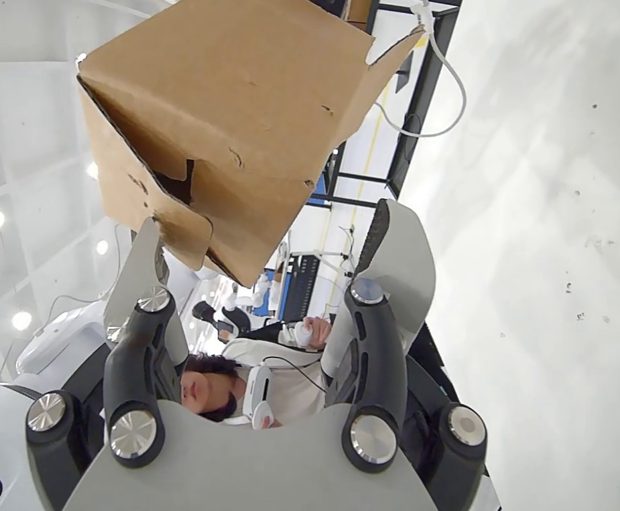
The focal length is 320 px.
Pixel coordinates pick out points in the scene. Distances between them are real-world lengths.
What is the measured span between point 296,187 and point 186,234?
57 millimetres

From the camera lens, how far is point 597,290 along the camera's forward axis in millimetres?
215

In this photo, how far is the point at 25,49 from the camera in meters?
2.500

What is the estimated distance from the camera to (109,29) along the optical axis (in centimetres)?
328.6

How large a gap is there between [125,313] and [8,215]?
414.5cm

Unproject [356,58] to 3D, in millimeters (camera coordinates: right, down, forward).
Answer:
(19, -81, 127)

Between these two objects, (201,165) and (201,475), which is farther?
(201,165)

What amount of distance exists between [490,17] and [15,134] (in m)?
4.007

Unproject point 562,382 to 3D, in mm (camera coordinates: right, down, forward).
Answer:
(168, 85, 234)

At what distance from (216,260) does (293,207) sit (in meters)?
0.061

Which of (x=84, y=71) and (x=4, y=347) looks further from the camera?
(x=4, y=347)

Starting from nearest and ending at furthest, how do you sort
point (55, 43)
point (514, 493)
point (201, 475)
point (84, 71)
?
1. point (201, 475)
2. point (84, 71)
3. point (514, 493)
4. point (55, 43)

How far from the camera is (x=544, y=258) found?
262mm

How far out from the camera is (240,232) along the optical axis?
122 mm

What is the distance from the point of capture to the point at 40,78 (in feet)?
8.964

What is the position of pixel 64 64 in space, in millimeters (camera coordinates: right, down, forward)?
(-2673, -2052, 2916)

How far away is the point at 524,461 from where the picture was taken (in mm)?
256

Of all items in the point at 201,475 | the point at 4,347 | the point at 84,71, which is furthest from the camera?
the point at 4,347

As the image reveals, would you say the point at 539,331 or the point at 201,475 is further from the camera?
the point at 539,331

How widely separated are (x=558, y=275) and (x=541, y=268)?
1.7 cm

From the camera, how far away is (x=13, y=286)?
314.4 centimetres

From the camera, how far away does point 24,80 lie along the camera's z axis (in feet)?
8.487

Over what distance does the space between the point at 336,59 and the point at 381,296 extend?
0.093 m
